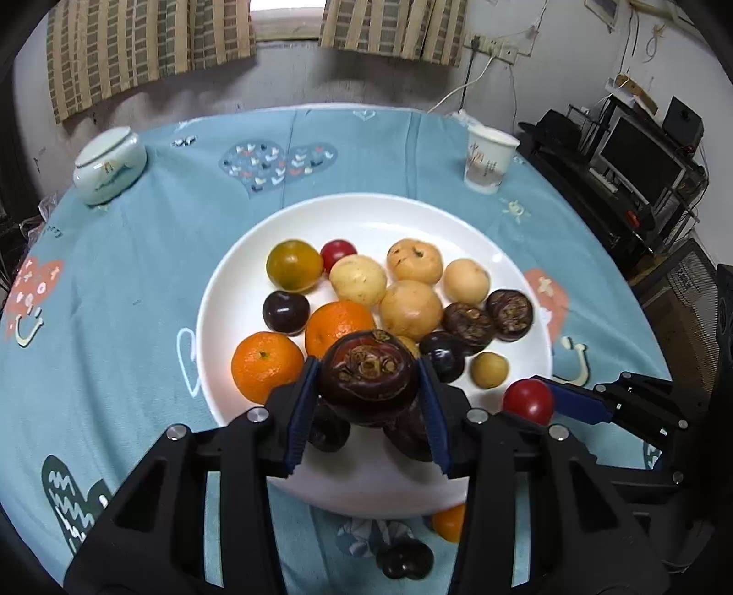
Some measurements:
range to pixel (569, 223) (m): 0.317
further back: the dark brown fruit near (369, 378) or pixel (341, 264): pixel (341, 264)
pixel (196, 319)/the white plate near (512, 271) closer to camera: pixel (196, 319)
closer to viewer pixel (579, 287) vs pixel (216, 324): pixel (216, 324)
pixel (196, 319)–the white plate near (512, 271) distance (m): 0.265
